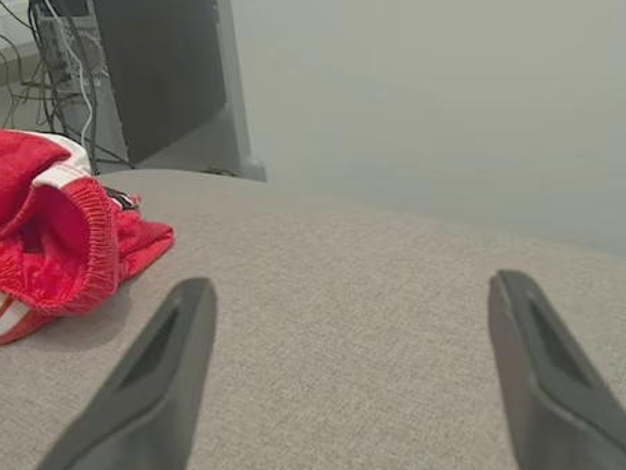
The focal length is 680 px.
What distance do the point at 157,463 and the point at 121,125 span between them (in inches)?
51.04

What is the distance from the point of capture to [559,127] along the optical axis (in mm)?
669

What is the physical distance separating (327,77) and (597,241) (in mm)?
356

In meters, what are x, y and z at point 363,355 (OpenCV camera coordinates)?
(0.026, 0.061, 0.352)

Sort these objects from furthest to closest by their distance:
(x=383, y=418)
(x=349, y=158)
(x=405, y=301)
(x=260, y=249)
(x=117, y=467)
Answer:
(x=349, y=158) → (x=260, y=249) → (x=405, y=301) → (x=383, y=418) → (x=117, y=467)

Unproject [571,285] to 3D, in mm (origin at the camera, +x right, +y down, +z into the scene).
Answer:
(154, 29, 399)

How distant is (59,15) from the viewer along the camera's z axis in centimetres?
119.3

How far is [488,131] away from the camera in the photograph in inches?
28.13

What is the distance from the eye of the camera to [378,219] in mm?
497

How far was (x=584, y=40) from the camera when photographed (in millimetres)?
615

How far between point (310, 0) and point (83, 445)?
0.741 meters

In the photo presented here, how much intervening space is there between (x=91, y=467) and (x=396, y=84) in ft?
2.338

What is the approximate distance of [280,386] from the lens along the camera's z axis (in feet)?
1.105

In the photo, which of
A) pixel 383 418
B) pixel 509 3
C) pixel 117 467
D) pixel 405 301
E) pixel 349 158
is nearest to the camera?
pixel 117 467

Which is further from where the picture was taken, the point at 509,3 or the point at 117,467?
the point at 509,3

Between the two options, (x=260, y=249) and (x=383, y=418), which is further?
(x=260, y=249)

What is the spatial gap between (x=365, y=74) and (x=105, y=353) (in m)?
0.489

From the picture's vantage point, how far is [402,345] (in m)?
0.358

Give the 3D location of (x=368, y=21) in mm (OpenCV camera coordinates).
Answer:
(62, -236, 730)

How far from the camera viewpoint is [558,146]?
679 mm

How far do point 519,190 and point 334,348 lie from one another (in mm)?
436

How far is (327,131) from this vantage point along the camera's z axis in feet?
2.745
